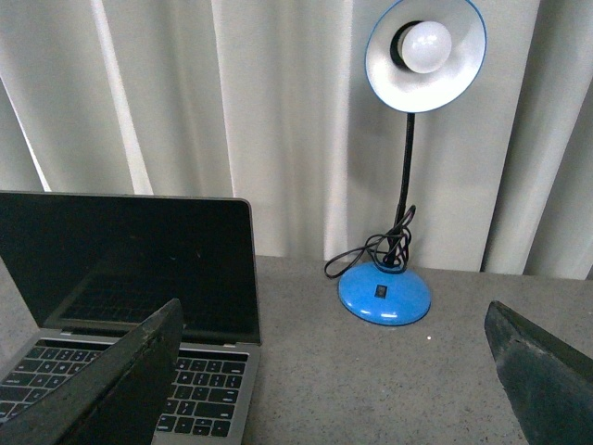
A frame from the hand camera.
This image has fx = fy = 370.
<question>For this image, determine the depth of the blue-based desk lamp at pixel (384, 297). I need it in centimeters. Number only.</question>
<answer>52.9</answer>
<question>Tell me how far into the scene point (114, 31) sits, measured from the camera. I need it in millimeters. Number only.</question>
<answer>491</answer>
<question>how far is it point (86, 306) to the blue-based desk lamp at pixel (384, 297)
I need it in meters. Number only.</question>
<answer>0.398</answer>
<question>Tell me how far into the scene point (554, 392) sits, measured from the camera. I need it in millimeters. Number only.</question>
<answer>75</answer>
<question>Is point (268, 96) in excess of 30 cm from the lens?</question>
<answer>yes</answer>
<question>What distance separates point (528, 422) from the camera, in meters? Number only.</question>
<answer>0.083</answer>
